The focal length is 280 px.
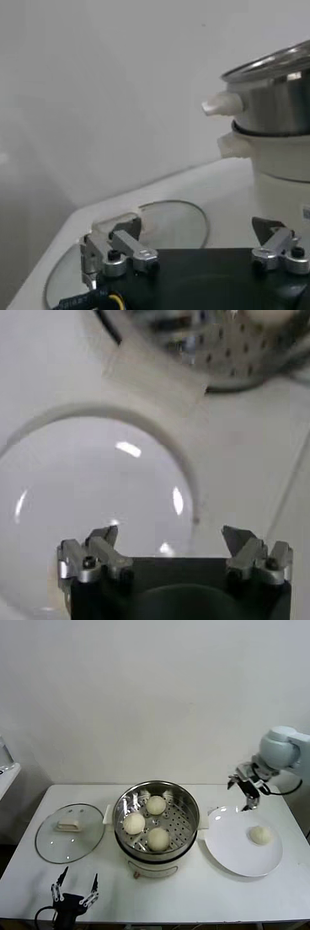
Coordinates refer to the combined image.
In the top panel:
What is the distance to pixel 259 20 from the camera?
629 mm

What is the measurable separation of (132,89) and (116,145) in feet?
0.476

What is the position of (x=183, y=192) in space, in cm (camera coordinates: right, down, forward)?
(6.3, 8.2, 60.2)

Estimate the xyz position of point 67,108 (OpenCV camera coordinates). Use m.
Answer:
(-0.212, -0.114, 0.700)

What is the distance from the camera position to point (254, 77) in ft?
0.908

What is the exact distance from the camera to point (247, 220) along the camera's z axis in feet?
1.367

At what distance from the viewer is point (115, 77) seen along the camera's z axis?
677mm

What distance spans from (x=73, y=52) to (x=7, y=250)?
57.0 cm

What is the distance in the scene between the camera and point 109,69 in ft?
2.205

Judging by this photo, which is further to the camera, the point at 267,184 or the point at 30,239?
the point at 30,239

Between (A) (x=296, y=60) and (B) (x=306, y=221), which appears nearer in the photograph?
(A) (x=296, y=60)

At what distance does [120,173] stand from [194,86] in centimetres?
29.5

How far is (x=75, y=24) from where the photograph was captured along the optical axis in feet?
2.133

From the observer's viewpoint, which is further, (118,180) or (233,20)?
(118,180)

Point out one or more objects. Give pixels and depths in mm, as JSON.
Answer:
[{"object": "cover", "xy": [164, 223], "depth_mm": 505}]

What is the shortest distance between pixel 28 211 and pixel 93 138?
0.894ft

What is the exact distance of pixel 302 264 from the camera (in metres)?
0.135

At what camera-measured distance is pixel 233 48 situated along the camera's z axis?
647 mm
